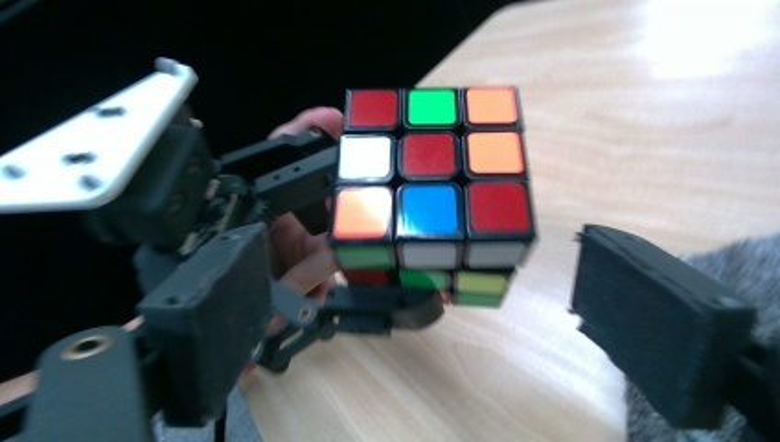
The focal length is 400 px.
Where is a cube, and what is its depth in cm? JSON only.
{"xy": [433, 175], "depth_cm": 11.4}
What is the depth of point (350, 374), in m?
0.269
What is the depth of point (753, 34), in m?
0.303
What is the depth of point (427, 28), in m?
1.125
